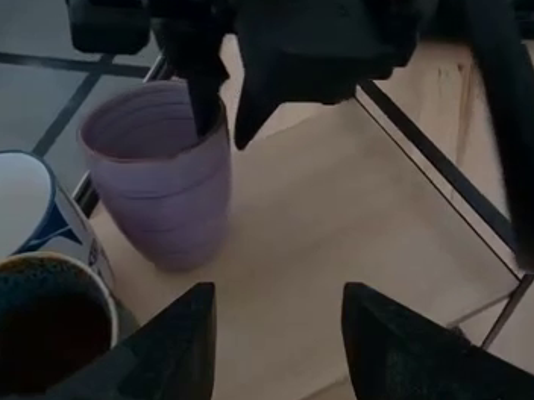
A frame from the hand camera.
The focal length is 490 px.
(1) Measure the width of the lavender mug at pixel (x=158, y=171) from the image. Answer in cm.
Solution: About 7.9 cm across.
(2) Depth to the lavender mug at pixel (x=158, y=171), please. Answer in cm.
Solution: That's 26.4 cm.
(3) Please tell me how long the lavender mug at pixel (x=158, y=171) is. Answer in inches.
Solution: I make the lavender mug at pixel (x=158, y=171) about 4.8 in.
